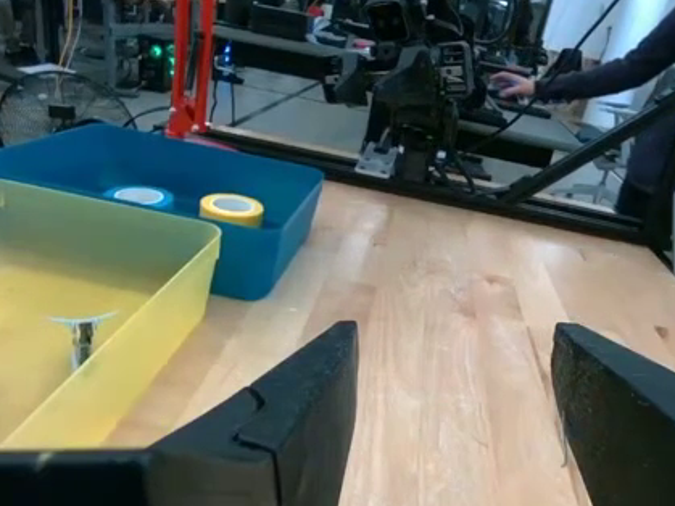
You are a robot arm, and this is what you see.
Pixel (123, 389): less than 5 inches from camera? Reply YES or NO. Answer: NO
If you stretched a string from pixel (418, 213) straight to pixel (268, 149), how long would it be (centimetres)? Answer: approx 26.4 centimetres
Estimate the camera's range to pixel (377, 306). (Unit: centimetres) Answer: About 45.6 centimetres.
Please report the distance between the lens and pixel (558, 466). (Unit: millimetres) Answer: It's 309 millimetres away.
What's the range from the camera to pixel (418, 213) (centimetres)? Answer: About 67.9 centimetres.
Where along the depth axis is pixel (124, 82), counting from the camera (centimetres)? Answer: About 448.3 centimetres from the camera.
